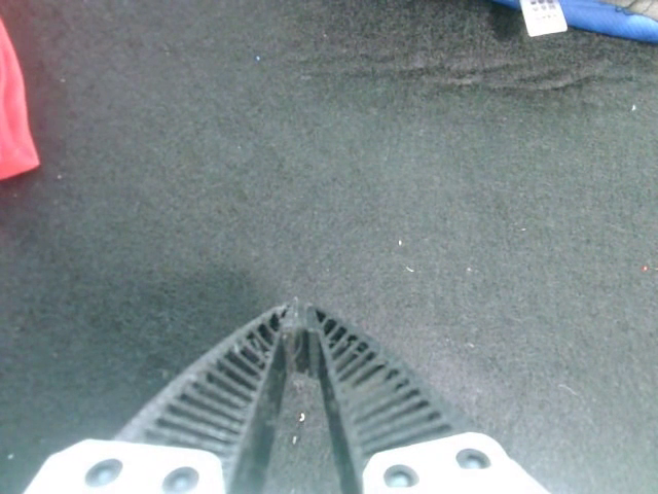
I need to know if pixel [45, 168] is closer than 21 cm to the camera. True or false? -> true
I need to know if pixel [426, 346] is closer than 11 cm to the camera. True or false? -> false
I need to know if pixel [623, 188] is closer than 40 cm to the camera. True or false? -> true
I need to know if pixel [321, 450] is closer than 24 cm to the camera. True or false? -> true
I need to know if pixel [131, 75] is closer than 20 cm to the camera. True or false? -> true
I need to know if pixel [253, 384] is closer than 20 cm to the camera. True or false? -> true
